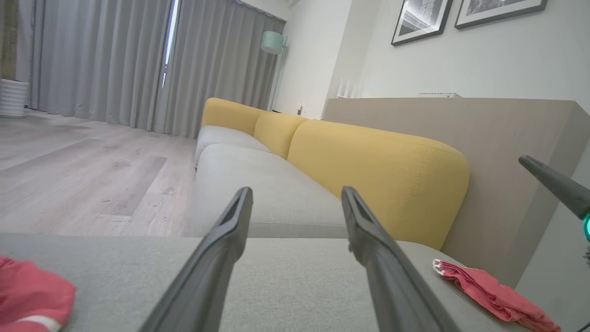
**Question:** What distance separates the folded red garment at <493, 290> from the camera? I need it in cm. Answer in JSON.
**Answer:** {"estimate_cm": 38.1}

**Question:** which is nearer, point <359, 105> or the yellow backrest at <368, 175>
Answer in JSON.
**Answer:** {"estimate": "yellow backrest at <368, 175>"}

**Question:** What's the z-distance of point <484, 27> from the camera? I need it in cm. Answer in JSON.
**Answer:** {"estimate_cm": 112.5}

**Question:** Is point <346, 310> further back in the scene than point <335, 59>? Answer in JSON.
**Answer:** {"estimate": false}

**Question:** Could you check if point <469, 276> is closer to the camera than 67 centimetres? Answer in JSON.
**Answer:** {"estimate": true}

**Question:** I'd like the distance from the camera to point <404, 173>. I need it in cm. Answer in JSON.
**Answer:** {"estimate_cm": 77.3}

**Question:** Give the depth of point <422, 173> relative to the camera. I need it in cm. Answer in JSON.
**Answer:** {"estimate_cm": 73.9}

